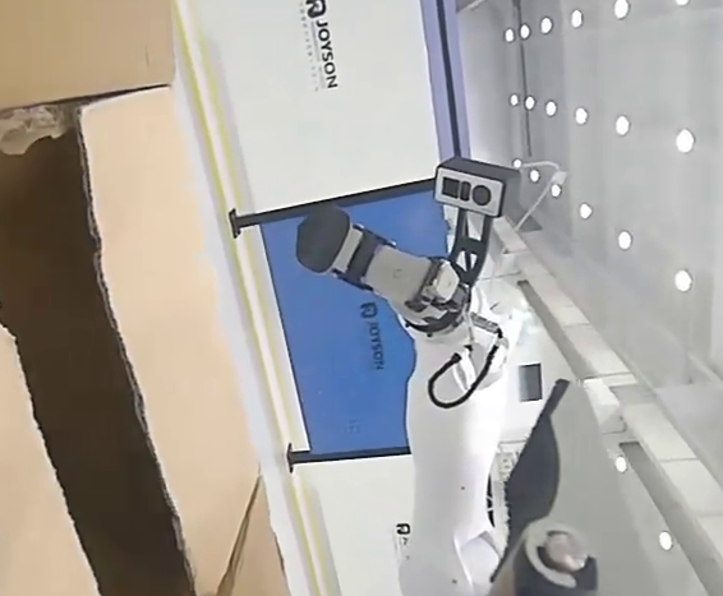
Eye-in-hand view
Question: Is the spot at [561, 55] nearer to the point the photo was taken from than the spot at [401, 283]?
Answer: No.

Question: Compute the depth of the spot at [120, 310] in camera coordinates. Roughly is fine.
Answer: Around 0.2 meters.

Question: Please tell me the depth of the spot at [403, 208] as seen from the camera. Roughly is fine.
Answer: It's roughly 3.1 meters from the lens.

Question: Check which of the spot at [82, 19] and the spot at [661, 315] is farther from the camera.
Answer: I'd go with the spot at [661, 315].

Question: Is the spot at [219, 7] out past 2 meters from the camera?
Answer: Yes.

